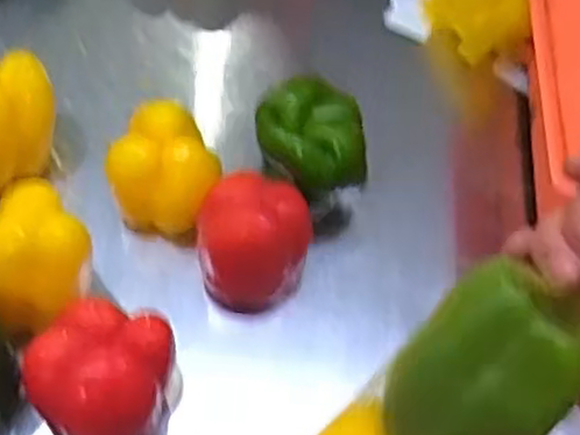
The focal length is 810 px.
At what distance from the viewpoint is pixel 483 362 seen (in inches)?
13.15

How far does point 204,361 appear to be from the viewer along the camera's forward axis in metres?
0.59

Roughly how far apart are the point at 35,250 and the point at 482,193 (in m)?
0.43

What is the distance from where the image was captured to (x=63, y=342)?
1.595 ft

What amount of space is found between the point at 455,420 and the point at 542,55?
1.048 ft

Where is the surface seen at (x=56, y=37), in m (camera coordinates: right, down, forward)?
(-0.223, -0.172, 0.764)

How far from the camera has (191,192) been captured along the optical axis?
1.882 ft

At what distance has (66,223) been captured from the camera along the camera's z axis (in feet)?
1.65

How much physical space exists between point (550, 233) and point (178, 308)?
0.31 metres

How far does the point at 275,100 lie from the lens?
1.866 ft

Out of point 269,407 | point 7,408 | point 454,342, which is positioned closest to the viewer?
point 454,342

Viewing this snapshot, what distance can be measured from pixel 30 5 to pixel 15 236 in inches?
15.08

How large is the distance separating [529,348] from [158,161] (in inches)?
12.36

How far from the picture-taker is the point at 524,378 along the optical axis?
327 millimetres

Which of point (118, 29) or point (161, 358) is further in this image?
point (118, 29)

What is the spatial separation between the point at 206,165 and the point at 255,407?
7.11 inches

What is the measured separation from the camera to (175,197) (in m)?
0.57

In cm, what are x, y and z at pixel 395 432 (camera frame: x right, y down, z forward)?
(4.7, 9.7, 36.3)

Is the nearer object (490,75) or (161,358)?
(161,358)

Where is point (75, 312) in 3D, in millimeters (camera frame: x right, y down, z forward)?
(-136, 60, 503)

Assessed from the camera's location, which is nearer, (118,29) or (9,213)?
(9,213)

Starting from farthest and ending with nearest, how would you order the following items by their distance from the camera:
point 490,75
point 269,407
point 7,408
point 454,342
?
point 490,75 > point 269,407 > point 7,408 > point 454,342

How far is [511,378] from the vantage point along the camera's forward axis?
12.91 inches
